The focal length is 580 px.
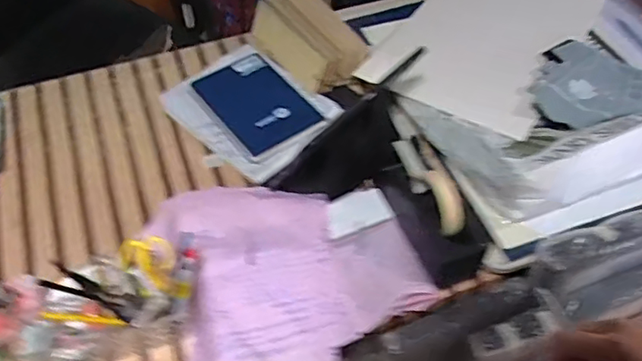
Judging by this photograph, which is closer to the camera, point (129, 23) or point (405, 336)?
point (405, 336)

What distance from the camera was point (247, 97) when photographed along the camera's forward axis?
95.2 centimetres

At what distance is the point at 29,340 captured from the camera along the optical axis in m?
0.68

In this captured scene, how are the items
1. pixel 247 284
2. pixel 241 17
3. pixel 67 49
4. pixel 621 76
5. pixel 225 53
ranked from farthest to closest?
pixel 241 17
pixel 67 49
pixel 225 53
pixel 621 76
pixel 247 284

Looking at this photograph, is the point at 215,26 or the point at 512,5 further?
the point at 215,26

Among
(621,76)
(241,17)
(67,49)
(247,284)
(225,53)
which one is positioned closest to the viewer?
(247,284)

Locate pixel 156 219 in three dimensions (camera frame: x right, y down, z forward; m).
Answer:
(-0.229, 0.055, 0.803)

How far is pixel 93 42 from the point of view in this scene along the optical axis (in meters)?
1.40

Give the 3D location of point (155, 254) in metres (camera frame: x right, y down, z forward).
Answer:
(-0.196, 0.087, 0.679)

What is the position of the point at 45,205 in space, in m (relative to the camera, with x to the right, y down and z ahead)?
(-0.405, 0.037, 0.844)

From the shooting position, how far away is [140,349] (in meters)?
0.71

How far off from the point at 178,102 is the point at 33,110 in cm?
24.1

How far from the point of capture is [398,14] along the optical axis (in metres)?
1.07

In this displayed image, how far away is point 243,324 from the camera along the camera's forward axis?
2.194 ft

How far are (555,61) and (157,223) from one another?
683 mm

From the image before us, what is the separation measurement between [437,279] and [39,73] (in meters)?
1.04

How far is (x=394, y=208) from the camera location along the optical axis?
2.686 ft

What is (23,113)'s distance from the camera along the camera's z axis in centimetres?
95.1

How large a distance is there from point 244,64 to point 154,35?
1.863 ft

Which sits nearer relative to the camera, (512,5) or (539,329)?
(539,329)

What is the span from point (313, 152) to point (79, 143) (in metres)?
0.41

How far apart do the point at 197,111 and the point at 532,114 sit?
20.85 inches

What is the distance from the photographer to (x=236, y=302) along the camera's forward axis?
68.3 centimetres
